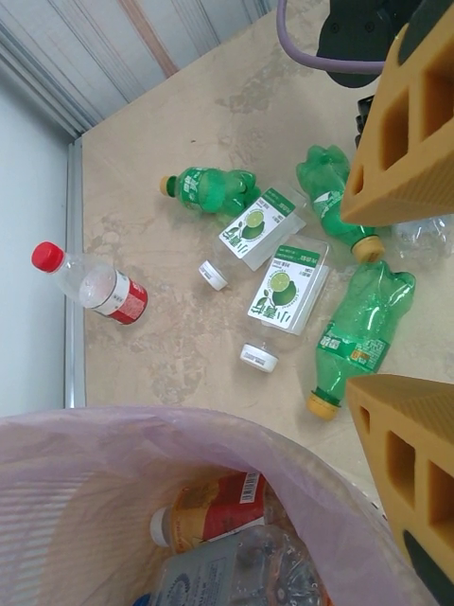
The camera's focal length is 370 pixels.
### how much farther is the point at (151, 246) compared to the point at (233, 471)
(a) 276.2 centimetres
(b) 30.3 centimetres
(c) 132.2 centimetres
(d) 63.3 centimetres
(b)

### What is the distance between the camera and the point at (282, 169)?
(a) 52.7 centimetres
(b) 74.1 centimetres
(a)

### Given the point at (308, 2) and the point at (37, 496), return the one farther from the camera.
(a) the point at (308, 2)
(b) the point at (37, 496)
(a)

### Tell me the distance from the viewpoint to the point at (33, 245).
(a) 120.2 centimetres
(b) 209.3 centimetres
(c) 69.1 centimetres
(c)

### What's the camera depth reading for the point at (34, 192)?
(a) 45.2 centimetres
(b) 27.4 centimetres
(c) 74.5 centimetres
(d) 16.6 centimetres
(c)

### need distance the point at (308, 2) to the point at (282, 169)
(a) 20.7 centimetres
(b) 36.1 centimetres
(b)

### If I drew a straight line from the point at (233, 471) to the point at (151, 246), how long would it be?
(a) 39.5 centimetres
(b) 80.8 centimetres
(a)

